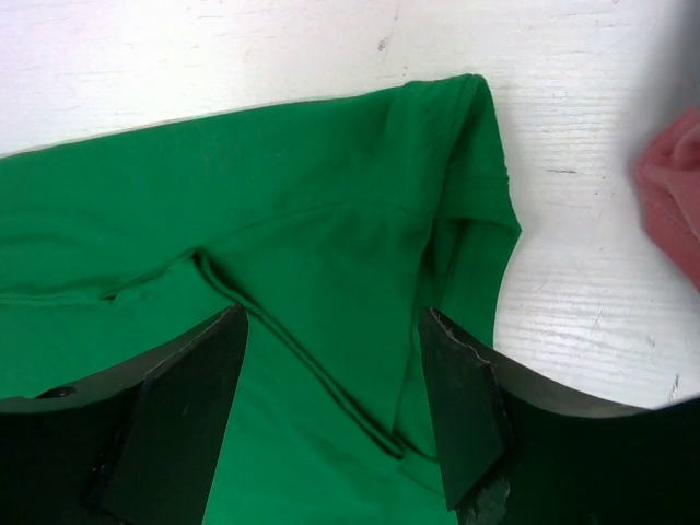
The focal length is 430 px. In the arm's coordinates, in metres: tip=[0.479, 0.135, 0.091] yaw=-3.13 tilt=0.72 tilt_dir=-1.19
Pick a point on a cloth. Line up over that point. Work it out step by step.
Cloth: at (343, 216)
Going straight down, the gripper lands at: (377, 275)
Offset right in the image ≈ -0.018 m
Offset up in the image ≈ 0.028 m
Image right, in the arm's axes = (cos(yaw), sin(yaw)) = (cos(-3.13), sin(-3.13)) = (-1.000, -0.012)
Image up, in the arm's axes = (-sin(yaw), cos(yaw)) = (0.012, -1.000)
Move = offset right × image right + offset up × image up = -0.018 × (-1.000, -0.012) + 0.028 × (0.012, -1.000) = (0.018, -0.028) m
Target = tip + move = (0.479, 0.135) + (0.018, -0.028) = (0.497, 0.107) m
Length of the move = √(0.018² + (-0.028)²) = 0.033 m
Lined up to begin with (within 0.02 m)? 0.033 ≥ 0.02, so no
